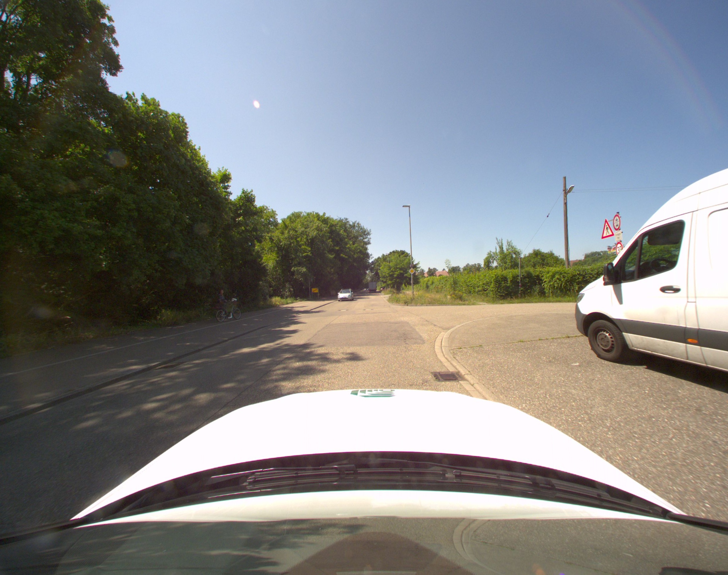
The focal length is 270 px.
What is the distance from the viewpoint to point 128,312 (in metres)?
12.6

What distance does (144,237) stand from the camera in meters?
11.3

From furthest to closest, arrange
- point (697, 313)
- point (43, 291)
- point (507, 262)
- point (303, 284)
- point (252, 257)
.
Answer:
point (303, 284) > point (507, 262) > point (252, 257) > point (43, 291) > point (697, 313)

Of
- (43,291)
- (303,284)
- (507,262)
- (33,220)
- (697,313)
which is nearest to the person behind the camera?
(697,313)

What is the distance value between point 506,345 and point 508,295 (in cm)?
1381

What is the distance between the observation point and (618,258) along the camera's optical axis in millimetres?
4340

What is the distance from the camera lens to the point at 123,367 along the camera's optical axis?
622cm

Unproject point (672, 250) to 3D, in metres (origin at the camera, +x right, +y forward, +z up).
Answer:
(3.78, 3.39, 0.43)

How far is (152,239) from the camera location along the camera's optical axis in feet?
36.7

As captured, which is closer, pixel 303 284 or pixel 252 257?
pixel 252 257

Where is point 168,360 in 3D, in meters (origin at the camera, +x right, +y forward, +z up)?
(-5.05, 6.87, -1.86)

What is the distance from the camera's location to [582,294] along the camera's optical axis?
16.7 ft

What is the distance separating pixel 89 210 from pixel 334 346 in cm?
829

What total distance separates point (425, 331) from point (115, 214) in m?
11.0

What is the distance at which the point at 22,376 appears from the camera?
5.75 m

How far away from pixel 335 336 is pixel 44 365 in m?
7.02

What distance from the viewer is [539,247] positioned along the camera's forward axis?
30.4 meters

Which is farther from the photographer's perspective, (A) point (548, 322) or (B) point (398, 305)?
(B) point (398, 305)

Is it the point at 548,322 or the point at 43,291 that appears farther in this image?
the point at 43,291

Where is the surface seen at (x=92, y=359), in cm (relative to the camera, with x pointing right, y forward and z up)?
(-715, 704, -188)

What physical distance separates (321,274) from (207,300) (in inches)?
1047

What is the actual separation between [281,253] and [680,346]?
122 feet

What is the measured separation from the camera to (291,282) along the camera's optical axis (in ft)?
128
